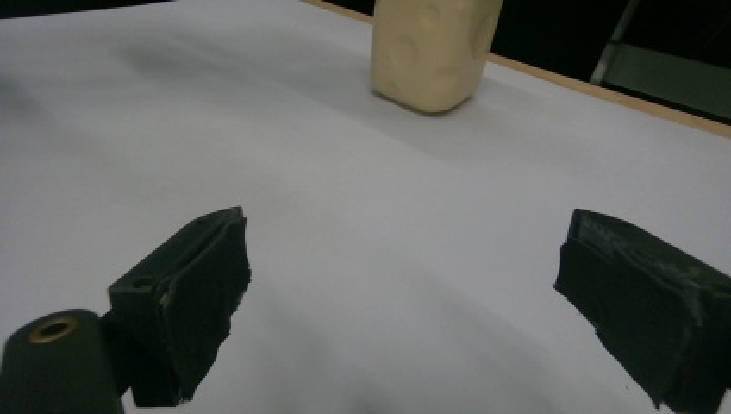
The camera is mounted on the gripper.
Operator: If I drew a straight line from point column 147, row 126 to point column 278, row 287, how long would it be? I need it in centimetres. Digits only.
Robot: 18.3
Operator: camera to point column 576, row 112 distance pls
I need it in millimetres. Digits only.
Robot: 346
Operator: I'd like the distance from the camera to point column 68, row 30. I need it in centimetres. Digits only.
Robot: 41.3
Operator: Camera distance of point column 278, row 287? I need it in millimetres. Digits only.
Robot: 175
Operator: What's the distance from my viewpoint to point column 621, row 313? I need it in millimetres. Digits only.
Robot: 69
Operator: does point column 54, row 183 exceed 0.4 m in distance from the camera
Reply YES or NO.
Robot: NO
